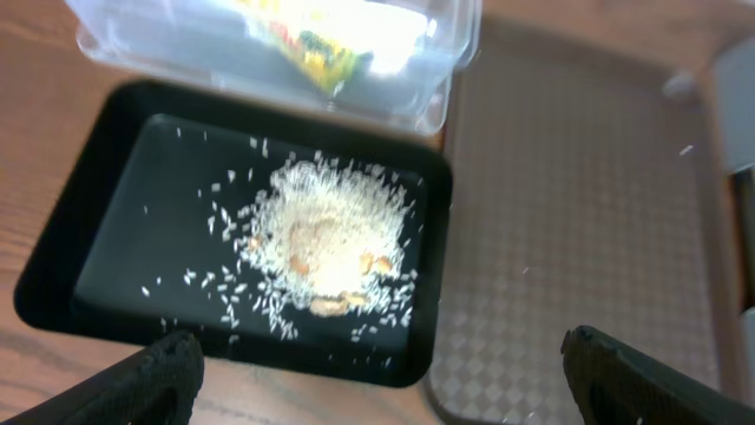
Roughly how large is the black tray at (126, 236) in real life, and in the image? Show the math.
Real size ≈ 26.9 cm
Opposite edges: (61, 199), (441, 262)
Apparent size = √((441 - 61)² + (262 - 199)²) = 385 px
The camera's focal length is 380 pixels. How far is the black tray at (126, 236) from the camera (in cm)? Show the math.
Distance from the camera = focal length · real size / apparent size = 380 · 26.9 / 385 = 26.6 cm
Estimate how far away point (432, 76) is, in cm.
29.7
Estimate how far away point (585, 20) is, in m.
0.452
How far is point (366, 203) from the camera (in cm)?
32.9
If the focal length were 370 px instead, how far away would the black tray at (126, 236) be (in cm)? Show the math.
Distance from the camera = focal length · real size / apparent size = 370 · 26.9 / 385 = 25.9 cm
